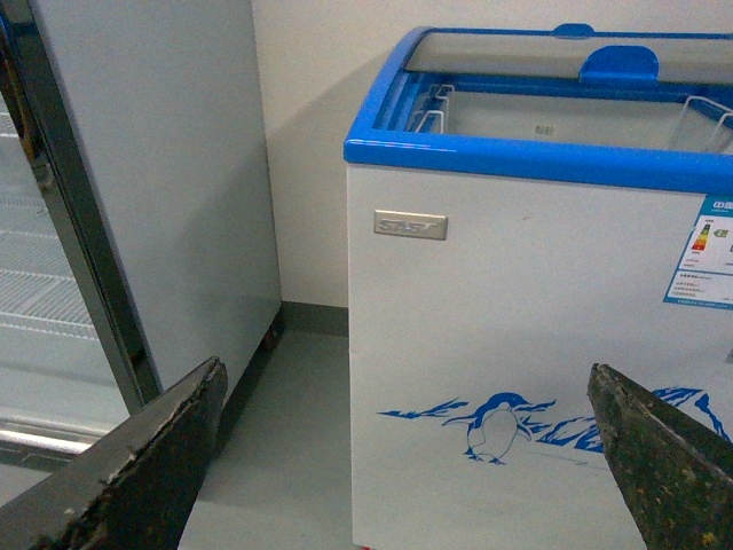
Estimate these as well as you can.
Q1. Which of the two, the spot at pixel 656,249 or the spot at pixel 536,371, is further from the camera?
A) the spot at pixel 536,371
B) the spot at pixel 656,249
A1. A

Q2. Under 1000 mm from the camera, the spot at pixel 428,60?
A) No
B) Yes
A2. B

Q3. I need to know which is nearer the camera, the spot at pixel 504,414 or the spot at pixel 142,284.
A) the spot at pixel 504,414
B) the spot at pixel 142,284
A3. A

Q4. Depth difference? the spot at pixel 578,226 vs. the spot at pixel 199,455.
A) 774 mm
B) 492 mm
C) 199 mm
D) 313 mm
A4. D

Q5. Distance from the spot at pixel 578,226 to the spot at pixel 142,284?
A) 349 mm
B) 574 mm
A5. B

Q6. If I drew a straight line from the spot at pixel 656,249 to the spot at pixel 536,371, how long would it be?
A) 174 mm
B) 342 mm
C) 45 mm
D) 88 mm
A6. A

